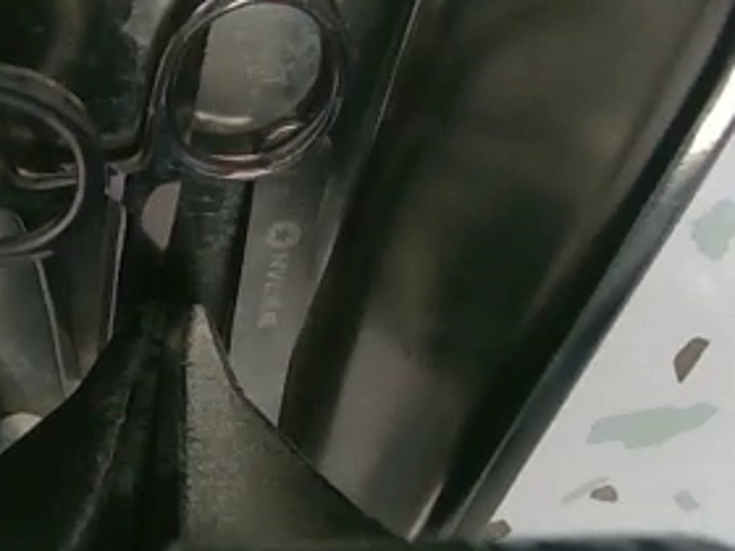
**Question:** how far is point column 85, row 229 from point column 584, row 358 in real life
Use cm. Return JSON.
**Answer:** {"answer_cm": 6.0}

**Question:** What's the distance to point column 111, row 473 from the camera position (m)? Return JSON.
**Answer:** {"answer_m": 0.087}

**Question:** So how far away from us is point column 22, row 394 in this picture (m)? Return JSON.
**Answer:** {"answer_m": 0.147}

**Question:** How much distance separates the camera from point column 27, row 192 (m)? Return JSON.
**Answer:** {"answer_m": 0.120}

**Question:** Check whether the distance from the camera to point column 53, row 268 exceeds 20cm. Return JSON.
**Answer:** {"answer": false}

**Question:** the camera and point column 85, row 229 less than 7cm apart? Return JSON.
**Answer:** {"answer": false}

